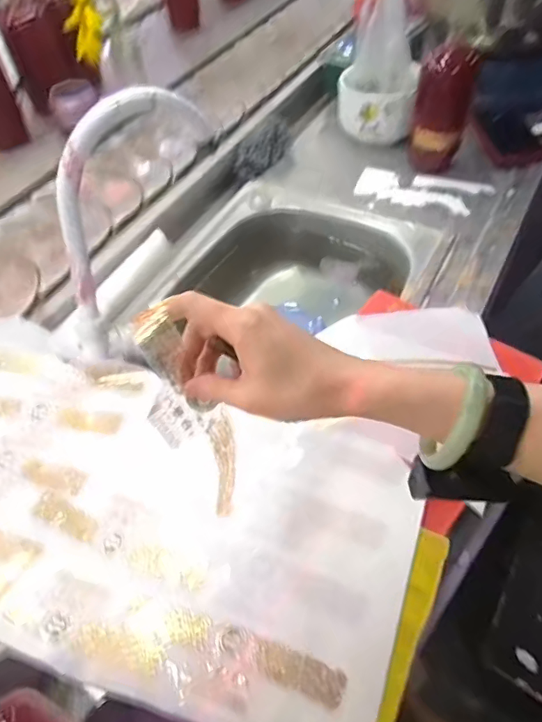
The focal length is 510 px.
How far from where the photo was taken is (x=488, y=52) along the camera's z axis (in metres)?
0.938

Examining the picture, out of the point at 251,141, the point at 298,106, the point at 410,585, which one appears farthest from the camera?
the point at 298,106

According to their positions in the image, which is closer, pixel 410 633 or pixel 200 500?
pixel 410 633

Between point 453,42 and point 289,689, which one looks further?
point 453,42

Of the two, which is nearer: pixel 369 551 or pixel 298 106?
pixel 369 551

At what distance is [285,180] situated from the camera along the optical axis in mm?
904

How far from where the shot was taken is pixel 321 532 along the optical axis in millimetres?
466

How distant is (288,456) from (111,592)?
207 mm

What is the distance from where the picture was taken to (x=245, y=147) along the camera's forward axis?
0.879m

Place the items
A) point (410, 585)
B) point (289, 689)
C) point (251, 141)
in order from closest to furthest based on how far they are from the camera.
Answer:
point (289, 689)
point (410, 585)
point (251, 141)

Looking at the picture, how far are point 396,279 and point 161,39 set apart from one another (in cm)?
88.2

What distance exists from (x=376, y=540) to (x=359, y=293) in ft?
1.503

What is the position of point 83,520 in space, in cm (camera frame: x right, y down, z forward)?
(-18.3, 15.6, 49.1)

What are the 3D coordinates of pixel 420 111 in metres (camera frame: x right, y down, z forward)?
(0.230, -0.384, 0.815)

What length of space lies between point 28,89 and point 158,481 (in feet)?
2.758

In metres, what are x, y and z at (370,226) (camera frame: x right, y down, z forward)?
(0.149, -0.200, 0.780)

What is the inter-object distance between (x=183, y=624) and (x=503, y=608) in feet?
1.890

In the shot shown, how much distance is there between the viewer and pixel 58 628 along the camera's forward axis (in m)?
0.425

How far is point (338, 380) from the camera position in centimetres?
33.2

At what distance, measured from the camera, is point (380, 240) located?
783 millimetres

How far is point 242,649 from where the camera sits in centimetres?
41.5

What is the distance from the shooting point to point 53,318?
0.634 meters

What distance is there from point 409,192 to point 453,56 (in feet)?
0.613
